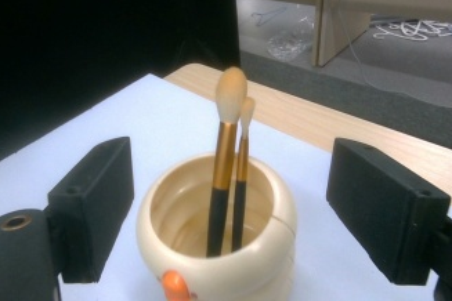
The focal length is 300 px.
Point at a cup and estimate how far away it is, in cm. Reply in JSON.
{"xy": [249, 274], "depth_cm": 15.9}
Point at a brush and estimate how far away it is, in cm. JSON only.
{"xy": [230, 90], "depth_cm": 18.1}
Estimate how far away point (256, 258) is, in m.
0.159
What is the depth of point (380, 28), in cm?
183.0
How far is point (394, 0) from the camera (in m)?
1.215
